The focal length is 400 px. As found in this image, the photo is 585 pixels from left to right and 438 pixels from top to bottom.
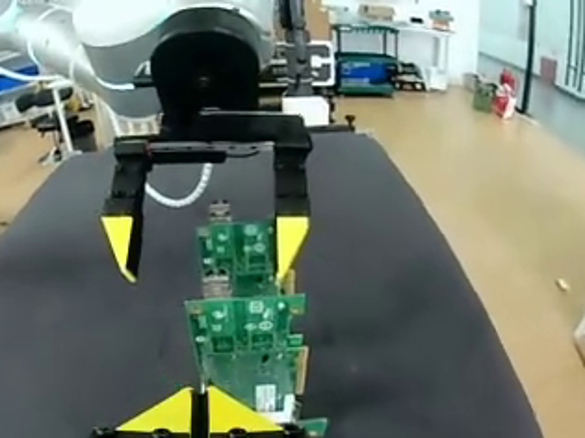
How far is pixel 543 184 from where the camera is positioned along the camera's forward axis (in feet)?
7.521

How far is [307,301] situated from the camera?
0.409 m

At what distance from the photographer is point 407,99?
3761 mm

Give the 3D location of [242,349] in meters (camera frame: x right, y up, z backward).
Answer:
(-0.028, -0.077, -0.222)

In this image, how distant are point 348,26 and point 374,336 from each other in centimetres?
398.0

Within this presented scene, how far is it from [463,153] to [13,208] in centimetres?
314.6

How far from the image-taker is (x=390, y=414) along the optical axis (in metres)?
0.290

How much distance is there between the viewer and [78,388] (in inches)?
11.73

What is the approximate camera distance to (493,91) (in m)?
3.533

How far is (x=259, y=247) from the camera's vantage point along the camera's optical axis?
276 millimetres

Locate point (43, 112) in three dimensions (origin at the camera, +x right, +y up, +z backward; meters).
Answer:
(-1.793, 0.844, -2.412)

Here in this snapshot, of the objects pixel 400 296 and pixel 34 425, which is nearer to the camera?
pixel 34 425

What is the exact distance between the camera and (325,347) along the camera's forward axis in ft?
1.164

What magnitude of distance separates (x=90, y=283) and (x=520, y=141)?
3.440m

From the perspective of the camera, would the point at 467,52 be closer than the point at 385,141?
No

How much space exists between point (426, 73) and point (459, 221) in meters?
2.824

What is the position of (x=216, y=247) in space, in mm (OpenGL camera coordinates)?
(-53, -20, -272)

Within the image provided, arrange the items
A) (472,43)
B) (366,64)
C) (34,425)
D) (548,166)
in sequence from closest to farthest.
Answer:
(34,425) < (548,166) < (366,64) < (472,43)

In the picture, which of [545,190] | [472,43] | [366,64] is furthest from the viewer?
[472,43]

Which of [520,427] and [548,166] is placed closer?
[520,427]

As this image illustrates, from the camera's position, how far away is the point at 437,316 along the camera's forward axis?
1.262 ft

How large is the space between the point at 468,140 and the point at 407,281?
9.365 ft

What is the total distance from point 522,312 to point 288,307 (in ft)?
5.013
